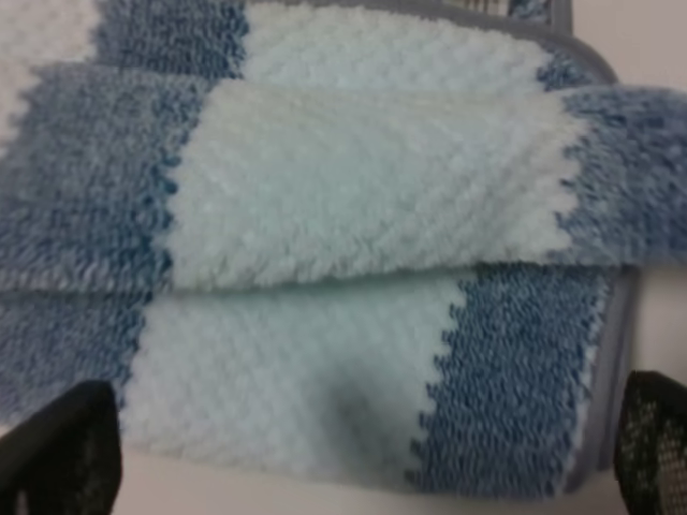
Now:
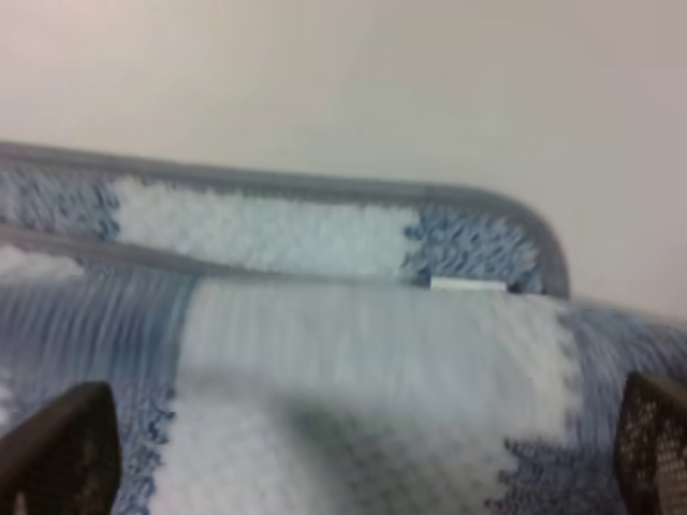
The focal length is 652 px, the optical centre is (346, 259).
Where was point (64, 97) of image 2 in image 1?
out of view
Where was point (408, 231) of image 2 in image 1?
out of view
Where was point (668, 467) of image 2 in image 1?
on the gripper
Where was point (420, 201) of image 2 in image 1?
out of view
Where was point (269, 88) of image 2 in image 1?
out of view
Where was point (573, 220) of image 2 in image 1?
out of view
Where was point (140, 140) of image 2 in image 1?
out of view
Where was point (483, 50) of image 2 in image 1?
out of view
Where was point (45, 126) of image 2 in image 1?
out of view
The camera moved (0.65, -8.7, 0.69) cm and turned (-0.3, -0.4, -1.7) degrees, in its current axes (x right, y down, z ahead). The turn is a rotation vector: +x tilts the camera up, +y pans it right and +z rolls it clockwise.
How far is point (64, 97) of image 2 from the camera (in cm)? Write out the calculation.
In image 1: out of view, so can't triangulate
Depth by eye ≈ 18.5 cm
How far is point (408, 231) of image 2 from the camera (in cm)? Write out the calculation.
In image 1: out of view, so can't triangulate
Depth by eye ≈ 18.7 cm
